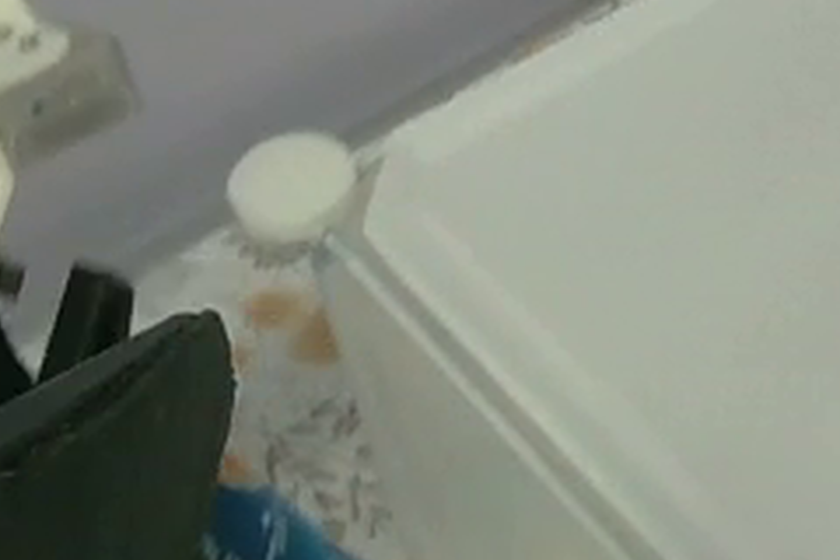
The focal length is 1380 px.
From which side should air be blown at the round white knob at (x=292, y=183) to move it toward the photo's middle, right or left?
left
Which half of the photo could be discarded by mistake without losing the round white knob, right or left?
right
